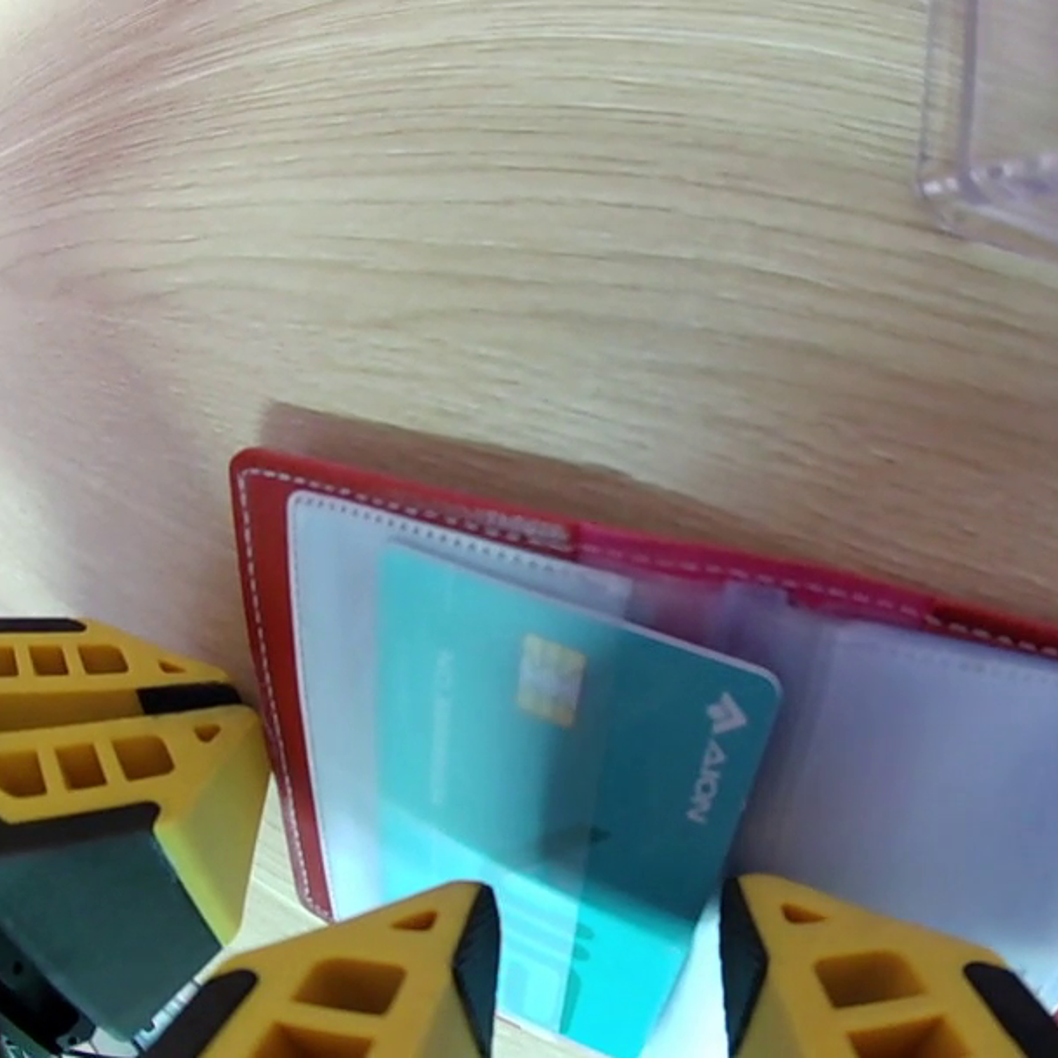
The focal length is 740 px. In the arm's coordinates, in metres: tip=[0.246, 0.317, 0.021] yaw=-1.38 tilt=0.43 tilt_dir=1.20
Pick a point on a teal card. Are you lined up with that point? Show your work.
Teal card: at (576, 749)
Where the gripper would land: (628, 889)
Offset right in the image ~ -0.007 m
Offset up in the image ~ 0.023 m
Image right, in the arm's axes = (cos(yaw), sin(yaw)) = (cos(-1.38), sin(-1.38)) = (0.190, -0.982)
Image up, in the arm's axes = (-sin(yaw), cos(yaw)) = (0.982, 0.190)
Move = offset right * image right + offset up * image up = -0.007 * (0.190, -0.982) + 0.023 * (0.982, 0.190) = (0.021, 0.011) m
Goal = tip + move = (0.246, 0.317) + (0.021, 0.011) = (0.267, 0.328) m
Length of the move = sqrt(0.021**2 + 0.011**2) = 0.024 m
Lined up (within 0.02 m)? 0.024 >= 0.02, so no
